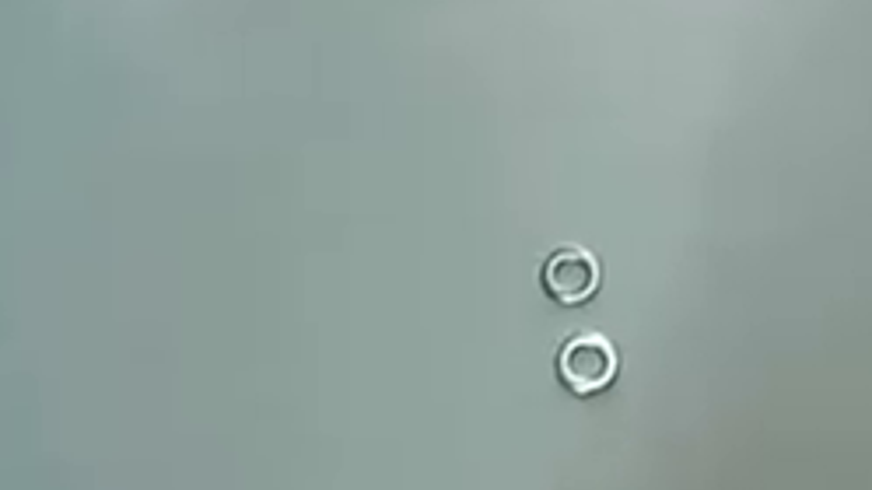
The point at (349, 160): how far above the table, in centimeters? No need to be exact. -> It's 0 centimeters up.
